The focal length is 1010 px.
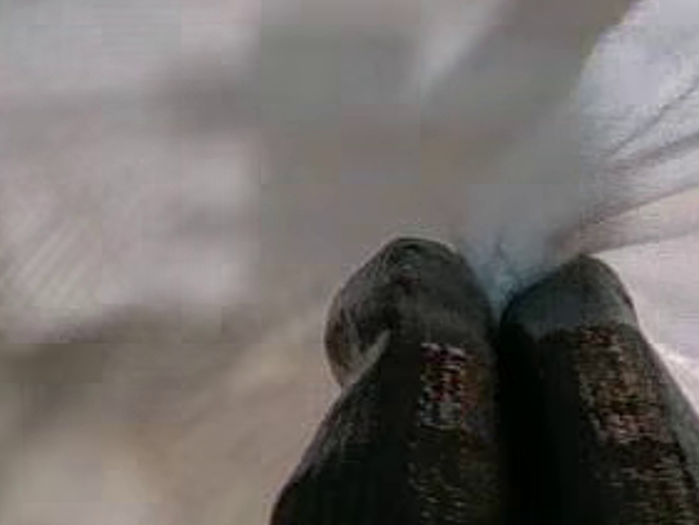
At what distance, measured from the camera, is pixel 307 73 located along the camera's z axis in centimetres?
25.9

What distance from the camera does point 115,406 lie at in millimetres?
887

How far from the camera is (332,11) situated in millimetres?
257

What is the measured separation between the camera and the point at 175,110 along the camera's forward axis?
27.3 cm

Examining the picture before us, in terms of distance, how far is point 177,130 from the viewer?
273 millimetres

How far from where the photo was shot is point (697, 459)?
0.206 feet

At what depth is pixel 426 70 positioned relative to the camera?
0.788 feet

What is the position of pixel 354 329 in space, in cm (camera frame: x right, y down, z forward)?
(0.0, 0.6, 8.4)

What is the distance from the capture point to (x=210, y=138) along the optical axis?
270mm

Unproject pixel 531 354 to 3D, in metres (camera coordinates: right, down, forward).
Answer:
(0.014, 0.007, 0.075)

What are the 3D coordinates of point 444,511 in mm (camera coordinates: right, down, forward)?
(6, 15, 59)

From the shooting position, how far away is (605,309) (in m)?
0.080
